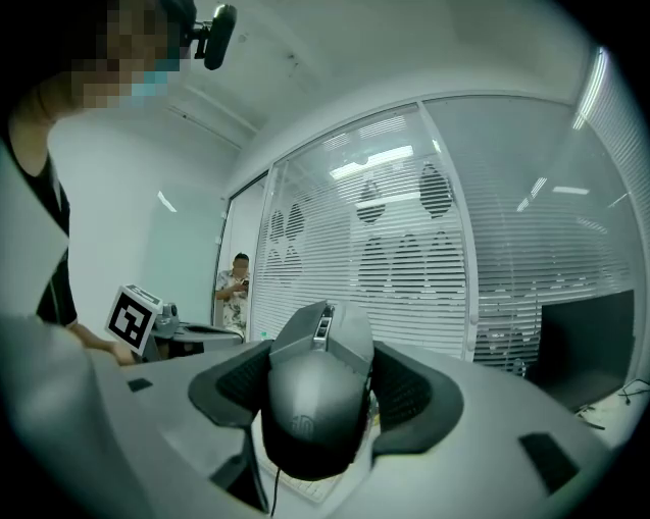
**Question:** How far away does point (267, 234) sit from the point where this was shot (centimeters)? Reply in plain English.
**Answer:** Point (267, 234) has a depth from the camera of 112.0 centimetres.

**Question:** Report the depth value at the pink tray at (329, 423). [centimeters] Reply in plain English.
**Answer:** This image doesn't seem to have a pink tray in it.

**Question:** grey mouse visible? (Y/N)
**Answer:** Y.

